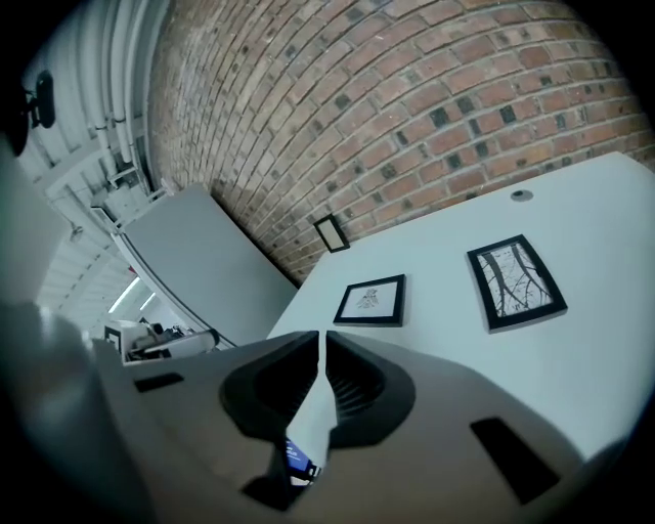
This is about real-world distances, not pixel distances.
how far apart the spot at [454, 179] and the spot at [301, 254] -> 74.8 cm.
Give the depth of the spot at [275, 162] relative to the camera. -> 52.6 cm.
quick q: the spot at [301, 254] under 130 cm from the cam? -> Yes.
